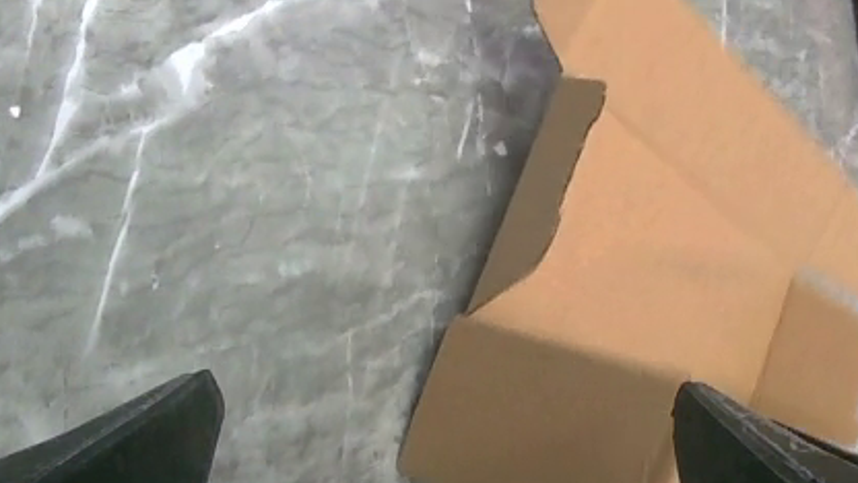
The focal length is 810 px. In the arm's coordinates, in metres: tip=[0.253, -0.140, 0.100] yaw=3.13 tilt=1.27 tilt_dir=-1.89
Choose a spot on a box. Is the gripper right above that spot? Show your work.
Box: pixel (679, 242)
Where the gripper would land: (216, 428)
Error right in the image ≈ 0.162 m
Error up in the image ≈ 0.083 m
Image right, in the arm's axes = (cos(yaw), sin(yaw)) = (cos(3.13), sin(3.13)) = (-1.000, 0.012)
Image up, in the arm's axes = (-sin(yaw), cos(yaw)) = (-0.012, -1.000)
Move = error right × image right + error up × image up = 0.162 × (-1.000, 0.012) + 0.083 × (-0.012, -1.000) = (-0.163, -0.081) m
New position = tip + move = (0.253, -0.140) + (-0.163, -0.081) = (0.090, -0.221) m
Length of the move = √((-0.163)² + (-0.081)²) = 0.182 m
Lined up (within 0.02 m)? 0.182 ≥ 0.02, so no
